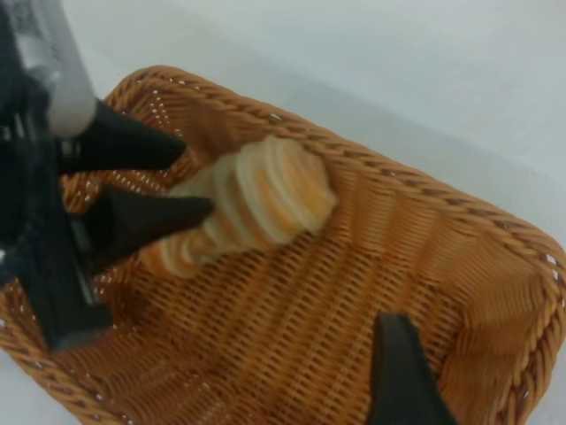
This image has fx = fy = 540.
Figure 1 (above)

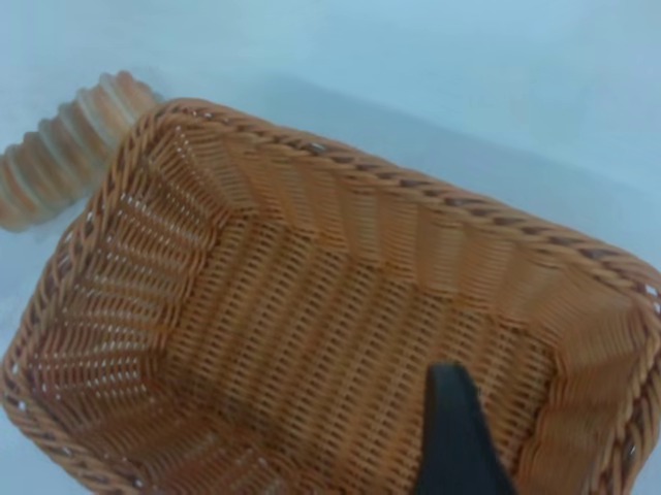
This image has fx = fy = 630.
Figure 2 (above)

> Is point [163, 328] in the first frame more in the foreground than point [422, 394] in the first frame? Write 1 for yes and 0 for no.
0
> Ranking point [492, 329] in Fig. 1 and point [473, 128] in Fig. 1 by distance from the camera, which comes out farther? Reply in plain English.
Point [473, 128] in Fig. 1 is further.
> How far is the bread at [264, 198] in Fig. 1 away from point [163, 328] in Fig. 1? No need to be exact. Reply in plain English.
Roughly 0.13 metres.
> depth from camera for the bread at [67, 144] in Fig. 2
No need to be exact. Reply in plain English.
Maybe 0.44 metres.
